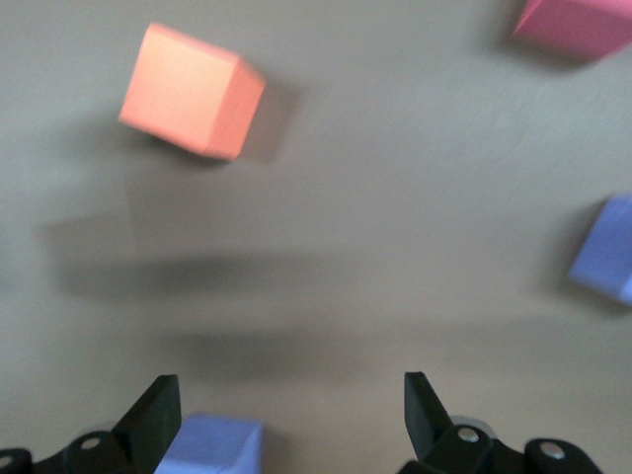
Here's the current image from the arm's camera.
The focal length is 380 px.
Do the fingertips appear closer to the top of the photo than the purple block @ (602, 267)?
no
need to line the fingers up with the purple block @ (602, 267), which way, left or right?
right
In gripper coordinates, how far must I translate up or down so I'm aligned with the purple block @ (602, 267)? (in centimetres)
up 3.4 cm
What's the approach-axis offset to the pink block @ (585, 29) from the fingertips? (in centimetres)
7.6 cm
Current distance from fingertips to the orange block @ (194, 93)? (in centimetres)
17.6 cm
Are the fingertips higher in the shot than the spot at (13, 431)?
yes
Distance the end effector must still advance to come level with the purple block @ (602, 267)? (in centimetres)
7.4 cm
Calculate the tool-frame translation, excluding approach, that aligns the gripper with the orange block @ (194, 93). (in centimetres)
left 6.4 cm, up 14.0 cm
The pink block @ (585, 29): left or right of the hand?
right
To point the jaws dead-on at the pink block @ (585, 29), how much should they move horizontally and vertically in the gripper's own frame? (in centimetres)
right 16.7 cm, up 17.4 cm
